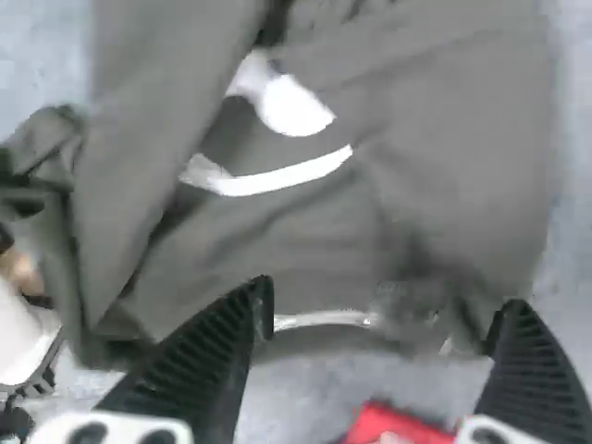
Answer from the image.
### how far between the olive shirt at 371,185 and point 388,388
Around 12.6 cm

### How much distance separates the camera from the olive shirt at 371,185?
Around 18.7 cm

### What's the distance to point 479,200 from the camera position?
Around 18.4 cm

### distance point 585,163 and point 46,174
Around 24.1 cm

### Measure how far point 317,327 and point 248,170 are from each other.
Around 9.4 cm

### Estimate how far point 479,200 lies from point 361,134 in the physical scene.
Around 6.0 cm

